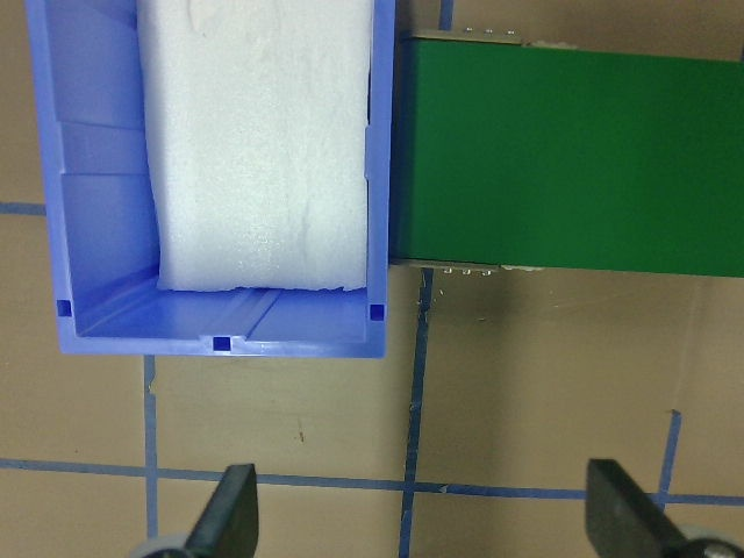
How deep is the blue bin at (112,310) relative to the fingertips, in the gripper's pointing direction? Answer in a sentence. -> The axial distance from the jaws to the blue bin is 20.9 cm.
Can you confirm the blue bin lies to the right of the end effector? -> no
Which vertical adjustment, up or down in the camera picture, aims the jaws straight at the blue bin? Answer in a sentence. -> Per the wrist feed, pointing the jaws at the blue bin needs a move up.
